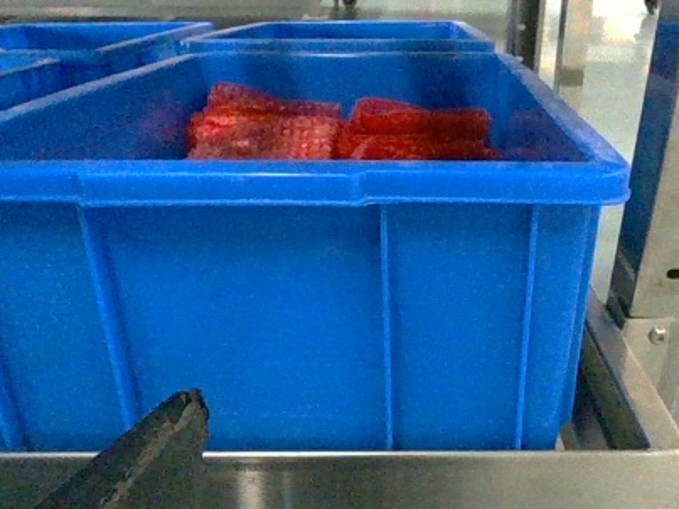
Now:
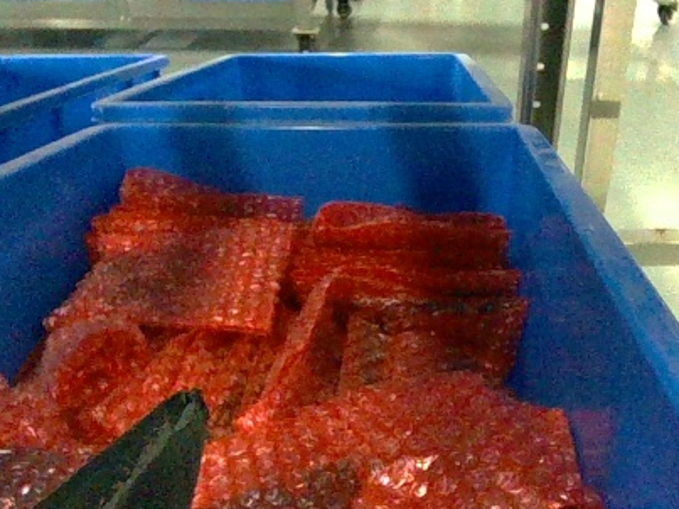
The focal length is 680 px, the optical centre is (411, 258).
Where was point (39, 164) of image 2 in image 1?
[161, 69]
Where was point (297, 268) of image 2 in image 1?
[341, 141]
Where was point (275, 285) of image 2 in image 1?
[328, 148]
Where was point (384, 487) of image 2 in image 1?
hidden
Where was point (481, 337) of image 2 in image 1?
hidden
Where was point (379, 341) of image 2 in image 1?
hidden
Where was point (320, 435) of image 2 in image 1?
hidden
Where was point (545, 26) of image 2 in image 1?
out of view
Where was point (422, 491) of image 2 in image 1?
hidden
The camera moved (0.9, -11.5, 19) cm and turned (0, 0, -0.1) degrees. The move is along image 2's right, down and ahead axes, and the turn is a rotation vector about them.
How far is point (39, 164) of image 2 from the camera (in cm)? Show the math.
Same point in image 1: (161, 69)
Lens distortion: small
With the camera's turn undone = (161, 69) rotated by (0, 0, 0.1) degrees = (161, 69)
Parallax in x = 161 - 39 = 122 px
Pixels from centre = 161 - 411 = -250 px
Depth = (focal length * move right - pixels from centre * move ahead) / parallax = (680 * 0.9 - (-250) * 19) / 122 = (612 - (-4750)) / 122 = 5362 / 122 = 44.0 cm
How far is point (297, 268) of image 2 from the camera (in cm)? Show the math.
Same point in image 1: (341, 141)
Lens distortion: small
With the camera's turn undone = (341, 141) rotated by (0, 0, 0.1) degrees = (341, 141)
Parallax in y = 141 - 268 = -127 px
Pixels from centre = 141 - 258 = -117 px
Depth = (focal length * move down - pixels from centre * move ahead) / parallax = (680 * (-11.5) - (-117) * 19) / (-127) = (-7820 - (-2223)) / (-127) = -5597 / (-127) = 44.1 cm
